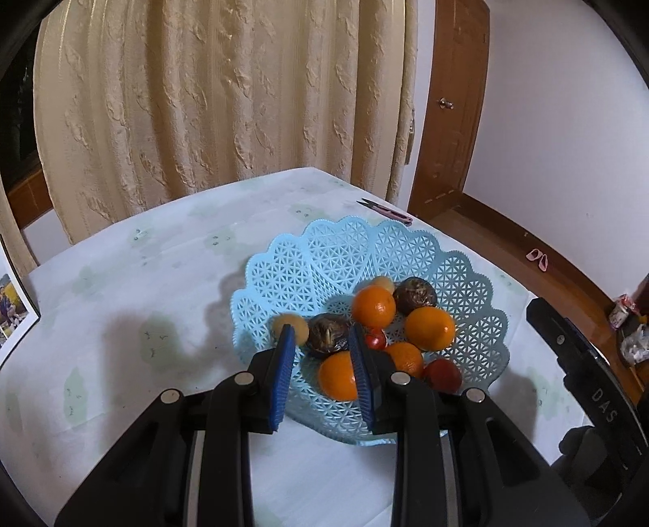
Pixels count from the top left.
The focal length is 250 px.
Query: Say the depth of point (429, 261). [cm] Tell me briefly.
Result: 24.1 centimeters, roughly.
Query: Between point (452, 176) and point (437, 175), what's the distance, in cm? Tell me briefly.
Result: 33.2 centimeters or so.
Query: Which is closer: point (357, 137), point (437, 175)? Tell me briefly.
Result: Point (357, 137) is nearer.
Query: Please report the distance between the lens and point (256, 100). [cm] Tell me briefly.
Result: Roughly 57.8 centimeters.
Query: I'd like the distance from the camera to point (524, 196). [cm] Tell me briefly.
Result: About 158.0 centimeters from the camera.
